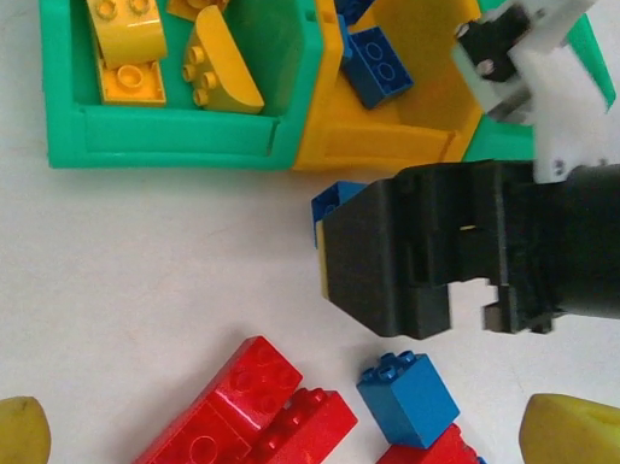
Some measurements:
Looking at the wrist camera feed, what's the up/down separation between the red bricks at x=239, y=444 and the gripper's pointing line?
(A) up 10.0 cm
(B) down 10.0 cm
B
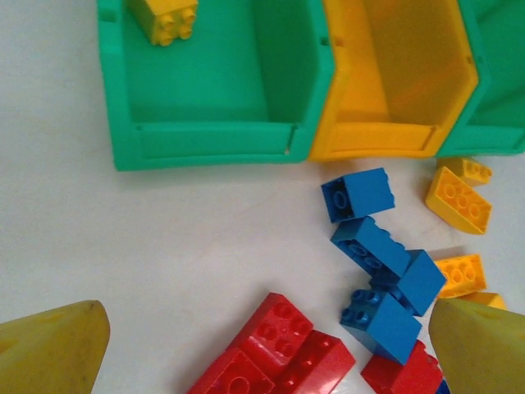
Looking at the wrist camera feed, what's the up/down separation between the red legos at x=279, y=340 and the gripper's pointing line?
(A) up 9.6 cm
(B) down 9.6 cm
B
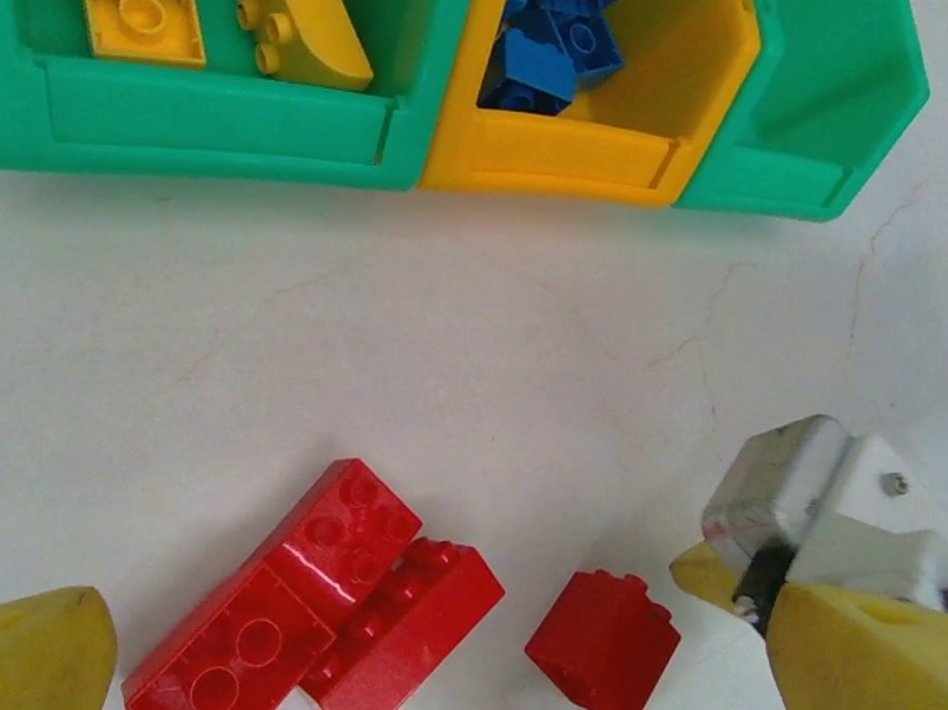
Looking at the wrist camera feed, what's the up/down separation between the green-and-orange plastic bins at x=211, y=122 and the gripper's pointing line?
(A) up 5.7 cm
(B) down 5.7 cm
A
